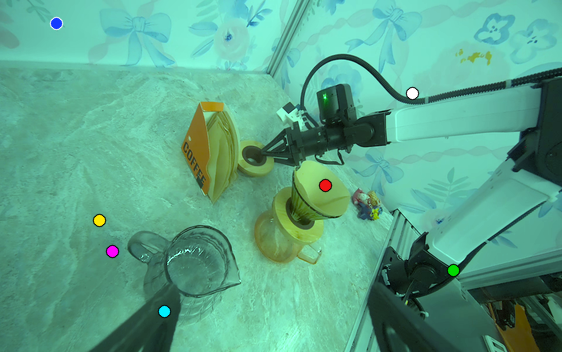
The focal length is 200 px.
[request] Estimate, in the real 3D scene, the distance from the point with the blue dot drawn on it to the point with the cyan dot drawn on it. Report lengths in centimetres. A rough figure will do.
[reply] 56 centimeters
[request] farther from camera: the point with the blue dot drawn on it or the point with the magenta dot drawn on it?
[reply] the point with the blue dot drawn on it
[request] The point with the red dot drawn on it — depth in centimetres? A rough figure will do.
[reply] 33 centimeters
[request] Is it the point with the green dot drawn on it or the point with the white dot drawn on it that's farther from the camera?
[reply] the point with the white dot drawn on it
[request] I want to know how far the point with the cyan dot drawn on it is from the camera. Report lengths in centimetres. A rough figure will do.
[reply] 8 centimeters
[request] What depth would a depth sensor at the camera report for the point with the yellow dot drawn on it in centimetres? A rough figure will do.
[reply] 28 centimeters
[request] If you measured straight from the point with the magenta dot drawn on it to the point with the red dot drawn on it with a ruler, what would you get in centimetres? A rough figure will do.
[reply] 33 centimeters
